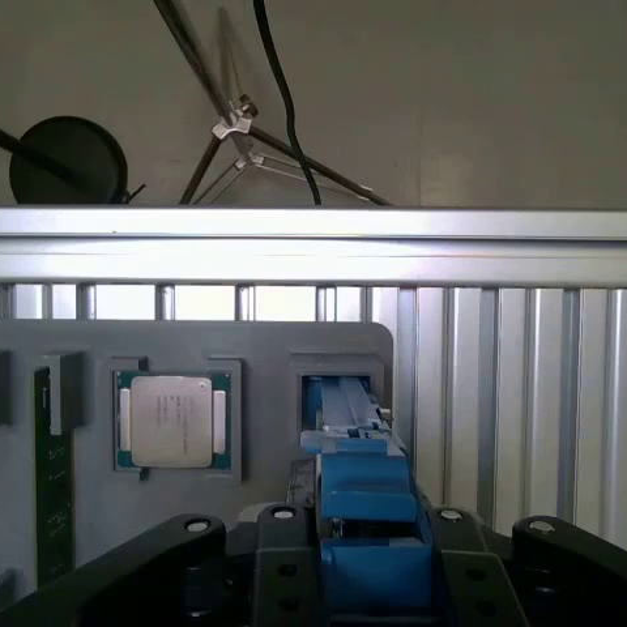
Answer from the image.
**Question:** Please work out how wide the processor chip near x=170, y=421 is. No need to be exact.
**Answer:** 4 cm.

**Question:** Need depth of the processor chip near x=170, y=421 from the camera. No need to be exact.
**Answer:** 23 cm.

